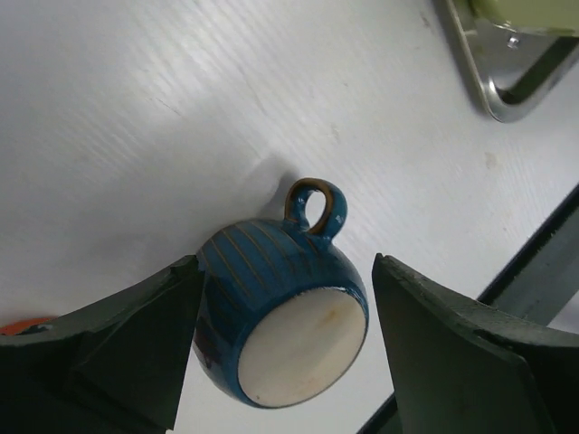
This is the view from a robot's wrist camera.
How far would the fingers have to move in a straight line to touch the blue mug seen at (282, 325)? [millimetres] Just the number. 25
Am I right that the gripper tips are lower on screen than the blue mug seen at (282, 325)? no
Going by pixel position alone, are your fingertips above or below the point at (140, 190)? below
